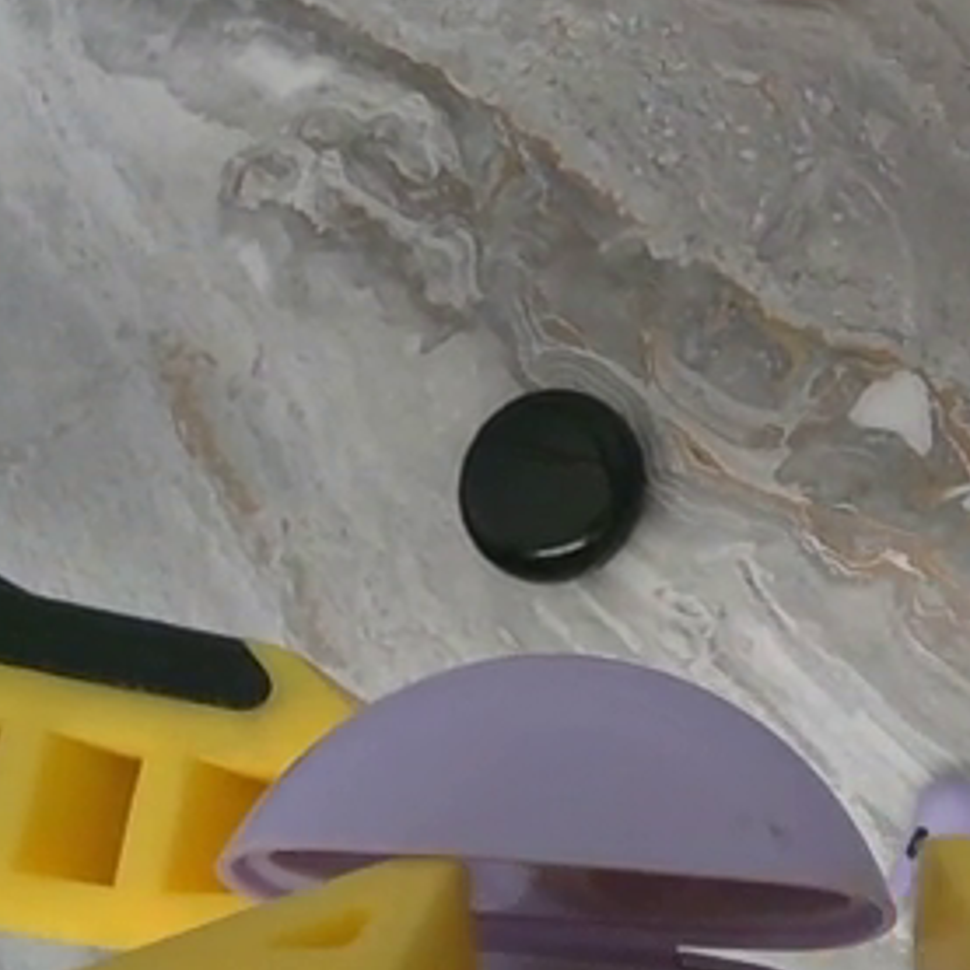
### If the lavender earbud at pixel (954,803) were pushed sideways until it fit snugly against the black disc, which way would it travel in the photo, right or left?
left

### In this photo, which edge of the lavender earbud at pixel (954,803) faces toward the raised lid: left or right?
left

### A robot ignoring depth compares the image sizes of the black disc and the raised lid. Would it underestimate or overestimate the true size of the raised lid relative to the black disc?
overestimate

